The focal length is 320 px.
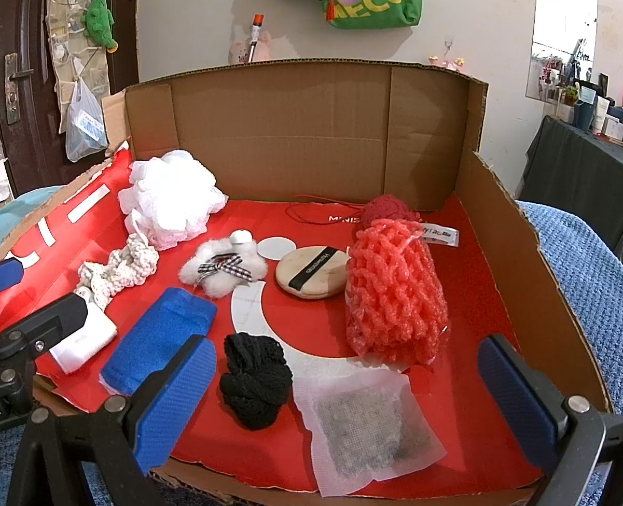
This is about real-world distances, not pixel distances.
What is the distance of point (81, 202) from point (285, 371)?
0.852 ft

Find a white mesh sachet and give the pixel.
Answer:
(371, 436)

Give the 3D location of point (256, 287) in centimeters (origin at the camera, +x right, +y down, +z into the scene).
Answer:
(-3.8, 2.3, 21.3)

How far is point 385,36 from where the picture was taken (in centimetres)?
93.0

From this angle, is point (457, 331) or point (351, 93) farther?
point (351, 93)

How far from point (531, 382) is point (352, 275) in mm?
113

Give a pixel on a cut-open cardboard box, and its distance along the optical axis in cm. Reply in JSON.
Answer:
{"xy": [542, 280], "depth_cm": 11.3}

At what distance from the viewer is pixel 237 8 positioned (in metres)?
0.973

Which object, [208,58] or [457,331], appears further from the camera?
[208,58]

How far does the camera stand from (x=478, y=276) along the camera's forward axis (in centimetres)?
18.6

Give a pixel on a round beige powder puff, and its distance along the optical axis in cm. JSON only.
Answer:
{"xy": [314, 272], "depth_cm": 20.9}

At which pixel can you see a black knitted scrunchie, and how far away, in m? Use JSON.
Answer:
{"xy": [254, 379], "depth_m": 0.128}

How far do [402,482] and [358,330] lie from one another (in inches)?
3.19

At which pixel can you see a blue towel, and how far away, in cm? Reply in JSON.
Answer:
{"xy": [161, 337], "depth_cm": 15.8}

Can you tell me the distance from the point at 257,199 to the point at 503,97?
1115mm

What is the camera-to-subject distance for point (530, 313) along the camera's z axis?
0.121 metres

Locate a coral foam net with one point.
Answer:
(397, 296)

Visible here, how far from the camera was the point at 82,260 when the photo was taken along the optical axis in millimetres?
222

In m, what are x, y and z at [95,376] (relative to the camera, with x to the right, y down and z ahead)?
(-0.132, 0.074, 0.148)

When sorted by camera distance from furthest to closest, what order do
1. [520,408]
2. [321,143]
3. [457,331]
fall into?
[321,143], [457,331], [520,408]

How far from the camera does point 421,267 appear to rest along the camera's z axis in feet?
0.487

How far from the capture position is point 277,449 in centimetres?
12.3

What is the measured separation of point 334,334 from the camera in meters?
0.180
